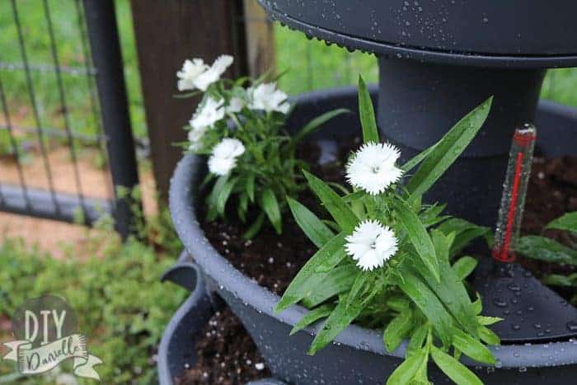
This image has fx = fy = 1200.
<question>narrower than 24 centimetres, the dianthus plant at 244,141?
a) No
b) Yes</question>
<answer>b</answer>
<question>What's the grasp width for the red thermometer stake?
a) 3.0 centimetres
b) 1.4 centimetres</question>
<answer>b</answer>
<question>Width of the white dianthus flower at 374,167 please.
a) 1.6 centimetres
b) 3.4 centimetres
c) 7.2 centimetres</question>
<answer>b</answer>
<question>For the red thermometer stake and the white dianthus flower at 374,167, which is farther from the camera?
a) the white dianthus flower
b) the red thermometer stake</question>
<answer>b</answer>
